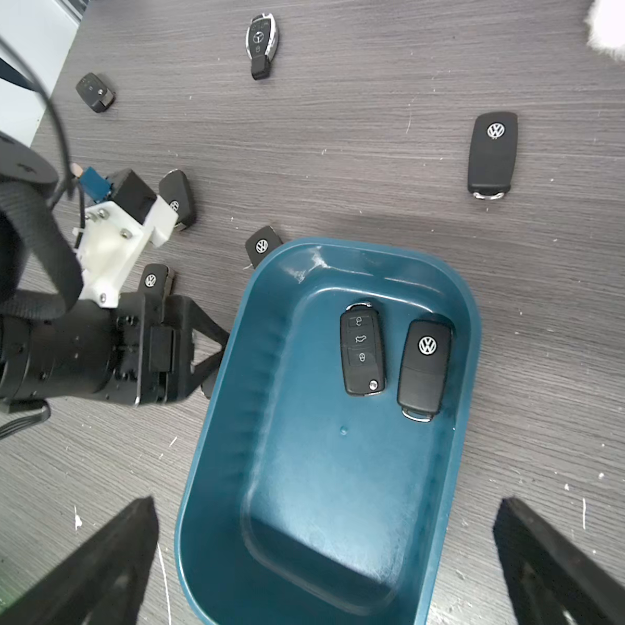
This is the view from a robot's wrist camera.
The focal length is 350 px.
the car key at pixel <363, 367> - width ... 1.3 inches
